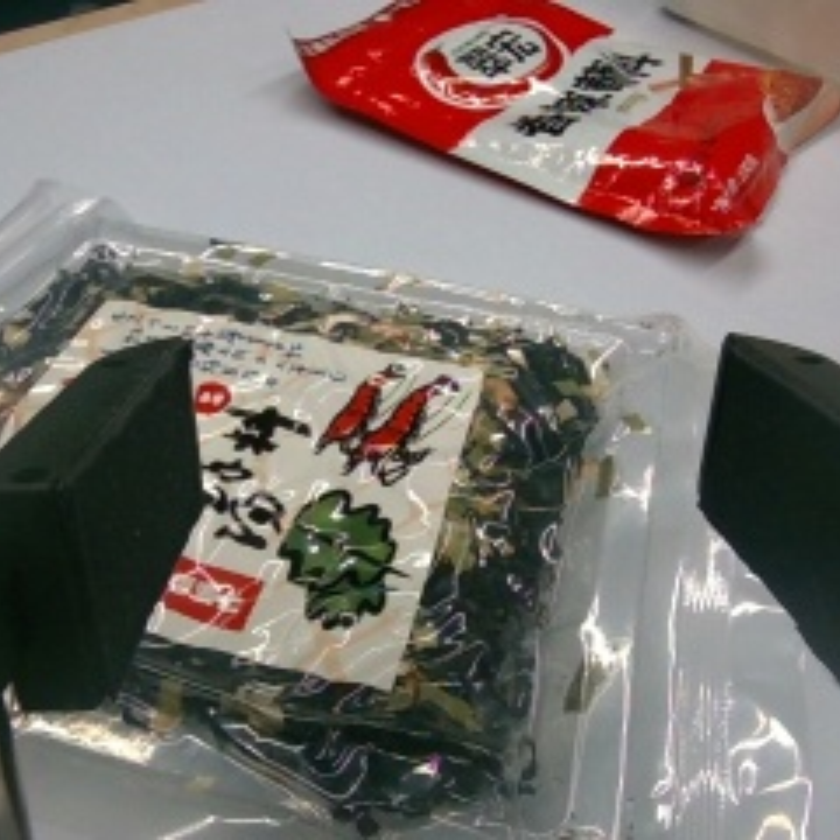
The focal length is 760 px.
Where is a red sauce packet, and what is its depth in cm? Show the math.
Location: (575, 96)
Edge pixels: (322, 35), (782, 170)
Apparent span = sqrt((782 - 322)^2 + (170 - 35)^2) = 479 px
Physical span: about 21.6 cm
Distance = focal length * physical span / apparent span = 760 * 21.6 / 479 = 34.3 cm
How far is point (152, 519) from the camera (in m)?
0.091
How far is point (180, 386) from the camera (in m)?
0.101
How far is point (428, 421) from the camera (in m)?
0.203
